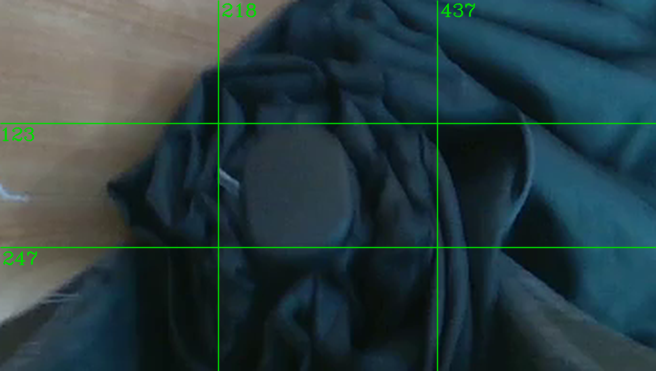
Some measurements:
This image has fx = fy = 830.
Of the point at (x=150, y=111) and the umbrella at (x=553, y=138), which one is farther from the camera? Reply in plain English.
The umbrella at (x=553, y=138) sits farther back.

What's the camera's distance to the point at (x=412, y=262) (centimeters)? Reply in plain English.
Maybe 12.7 cm.

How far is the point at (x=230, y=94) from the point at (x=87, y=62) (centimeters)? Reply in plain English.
Approximately 2.4 cm.

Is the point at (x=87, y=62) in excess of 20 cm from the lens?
No.

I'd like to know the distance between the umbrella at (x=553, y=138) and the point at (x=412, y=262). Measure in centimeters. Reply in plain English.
About 6.6 cm.

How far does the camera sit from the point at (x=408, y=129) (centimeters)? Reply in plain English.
Maybe 14.0 cm.

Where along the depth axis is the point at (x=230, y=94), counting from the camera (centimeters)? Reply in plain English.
Roughly 13.4 cm from the viewpoint.

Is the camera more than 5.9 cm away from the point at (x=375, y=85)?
Yes.

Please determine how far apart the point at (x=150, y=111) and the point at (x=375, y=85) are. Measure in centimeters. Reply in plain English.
About 3.8 cm.

